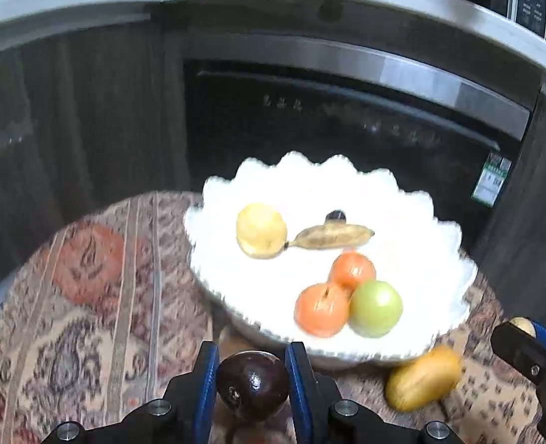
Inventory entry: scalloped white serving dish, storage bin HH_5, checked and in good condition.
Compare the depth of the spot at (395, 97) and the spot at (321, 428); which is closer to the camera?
the spot at (321, 428)
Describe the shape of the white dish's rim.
Round with scalloped edges
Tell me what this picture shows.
A white dish holding several fruits sits on a patterned cloth in front of a dark oven-like appliance, while a black gripper in the foreground is at a dark round fruit.
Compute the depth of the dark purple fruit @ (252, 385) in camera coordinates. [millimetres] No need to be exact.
100 millimetres
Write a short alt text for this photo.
A robot gripper with a dark round fruit beside a white dish of colorful fruit.
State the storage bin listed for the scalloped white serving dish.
The storage bin is HH_5.
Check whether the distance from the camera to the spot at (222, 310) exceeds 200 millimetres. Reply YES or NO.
YES
